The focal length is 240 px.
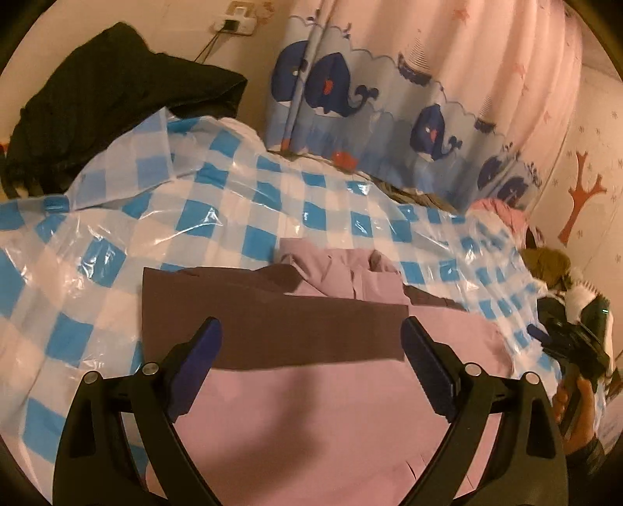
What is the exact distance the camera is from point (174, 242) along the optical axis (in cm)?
29.0

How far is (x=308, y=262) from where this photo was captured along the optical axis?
31.2 cm

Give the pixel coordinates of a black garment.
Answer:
(116, 90)

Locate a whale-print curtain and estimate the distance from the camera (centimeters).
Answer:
[389,101], 68.8 centimeters

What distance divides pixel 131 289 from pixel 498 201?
1597 mm

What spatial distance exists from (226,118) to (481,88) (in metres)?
0.990

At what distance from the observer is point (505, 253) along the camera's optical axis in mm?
674

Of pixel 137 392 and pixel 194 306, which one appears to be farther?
pixel 194 306

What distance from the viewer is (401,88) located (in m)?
0.662

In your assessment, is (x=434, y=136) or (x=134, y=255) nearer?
(x=134, y=255)

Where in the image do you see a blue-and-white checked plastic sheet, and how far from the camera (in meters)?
(241, 194), 0.409 meters

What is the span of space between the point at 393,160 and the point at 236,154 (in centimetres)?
60.8

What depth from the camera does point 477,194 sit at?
0.931 meters

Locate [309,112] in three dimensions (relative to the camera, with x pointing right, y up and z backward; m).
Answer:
(0.003, 0.444, -0.667)

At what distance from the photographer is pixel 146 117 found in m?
0.322

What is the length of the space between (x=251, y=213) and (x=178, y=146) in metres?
0.193

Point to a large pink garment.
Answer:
(319, 412)

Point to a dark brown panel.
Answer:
(272, 323)

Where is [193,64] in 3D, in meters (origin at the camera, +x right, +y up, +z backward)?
(-0.315, 0.515, -0.444)

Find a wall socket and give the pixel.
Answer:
(233, 23)

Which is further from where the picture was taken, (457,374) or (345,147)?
(345,147)

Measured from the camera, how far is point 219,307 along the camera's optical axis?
0.740ft

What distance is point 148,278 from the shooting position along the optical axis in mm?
219
